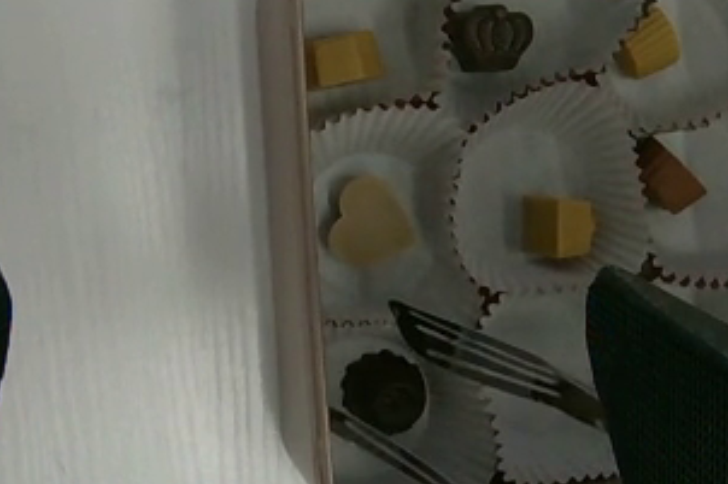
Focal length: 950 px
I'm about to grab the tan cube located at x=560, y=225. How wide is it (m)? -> 0.023m
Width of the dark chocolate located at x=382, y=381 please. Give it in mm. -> 28mm
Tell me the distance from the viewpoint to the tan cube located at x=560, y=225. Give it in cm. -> 31.7cm
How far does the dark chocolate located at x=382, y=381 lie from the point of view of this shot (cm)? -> 32.0cm
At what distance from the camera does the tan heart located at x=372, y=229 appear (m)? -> 0.313m
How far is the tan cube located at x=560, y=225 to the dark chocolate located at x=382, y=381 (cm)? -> 8.0cm
